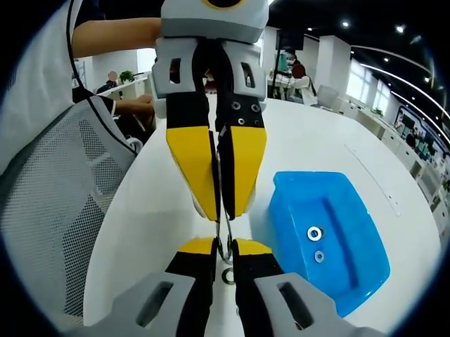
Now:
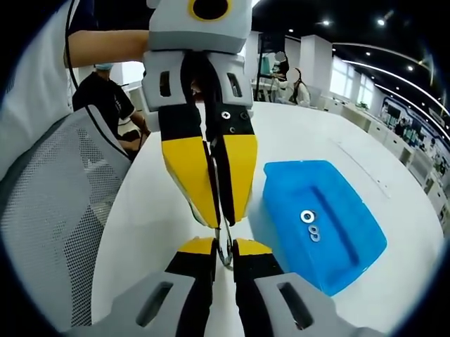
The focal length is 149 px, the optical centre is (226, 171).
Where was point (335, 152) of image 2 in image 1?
[349, 161]
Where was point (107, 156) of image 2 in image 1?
[111, 149]
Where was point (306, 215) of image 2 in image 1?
[313, 232]
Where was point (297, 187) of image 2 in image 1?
[306, 198]
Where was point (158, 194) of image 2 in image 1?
[159, 194]
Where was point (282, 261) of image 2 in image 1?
hidden
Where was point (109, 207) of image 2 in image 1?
[109, 202]
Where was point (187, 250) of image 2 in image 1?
on the gripper
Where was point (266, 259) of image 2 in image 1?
on the gripper
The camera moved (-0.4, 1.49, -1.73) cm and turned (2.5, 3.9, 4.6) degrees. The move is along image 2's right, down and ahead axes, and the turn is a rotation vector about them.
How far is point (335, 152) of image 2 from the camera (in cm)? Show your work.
Match in image 1: (349, 161)
Lens distortion: too large to triangulate
Depth by eye: about 34.2 cm
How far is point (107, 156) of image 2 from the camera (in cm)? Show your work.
Match in image 1: (111, 149)
Lens distortion: too large to triangulate
Depth by eye: about 22.1 cm
